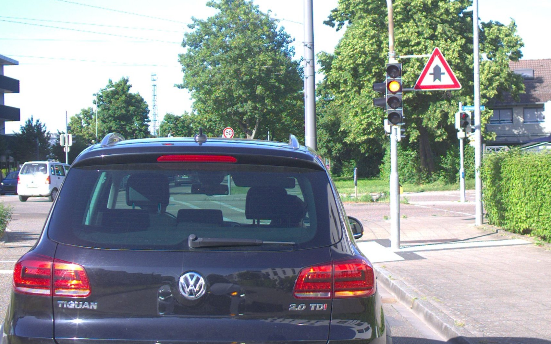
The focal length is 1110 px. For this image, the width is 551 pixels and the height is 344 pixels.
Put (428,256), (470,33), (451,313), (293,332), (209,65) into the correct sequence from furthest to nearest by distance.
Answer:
(209,65), (470,33), (428,256), (451,313), (293,332)

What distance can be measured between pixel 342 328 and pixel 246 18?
63.8 meters

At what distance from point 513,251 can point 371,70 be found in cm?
3473

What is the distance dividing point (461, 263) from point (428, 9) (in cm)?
3488

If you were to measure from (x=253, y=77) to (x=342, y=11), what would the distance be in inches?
582

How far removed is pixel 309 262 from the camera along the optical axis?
473cm

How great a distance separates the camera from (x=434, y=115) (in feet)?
161

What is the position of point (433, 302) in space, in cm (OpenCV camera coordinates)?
(165, 136, 1164)

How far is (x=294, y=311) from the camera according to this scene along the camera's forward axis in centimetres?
465

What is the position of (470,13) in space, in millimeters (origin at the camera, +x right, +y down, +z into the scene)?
(9308, -7530, 53126)

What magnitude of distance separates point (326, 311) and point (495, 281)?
924 centimetres

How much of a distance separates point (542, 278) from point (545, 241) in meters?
5.11

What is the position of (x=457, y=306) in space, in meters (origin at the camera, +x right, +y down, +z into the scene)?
(1.87, 1.37, 11.43)

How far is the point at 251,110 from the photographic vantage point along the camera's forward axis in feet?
225

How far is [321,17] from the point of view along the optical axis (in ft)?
169

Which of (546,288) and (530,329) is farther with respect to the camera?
(546,288)

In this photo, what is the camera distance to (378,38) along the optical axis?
49.2 m

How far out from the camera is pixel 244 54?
65.8m

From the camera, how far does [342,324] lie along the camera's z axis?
479cm

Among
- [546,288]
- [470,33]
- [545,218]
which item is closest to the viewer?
[546,288]

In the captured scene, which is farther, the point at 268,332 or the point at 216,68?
the point at 216,68

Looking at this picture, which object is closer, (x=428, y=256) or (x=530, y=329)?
(x=530, y=329)

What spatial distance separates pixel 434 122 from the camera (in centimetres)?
4922
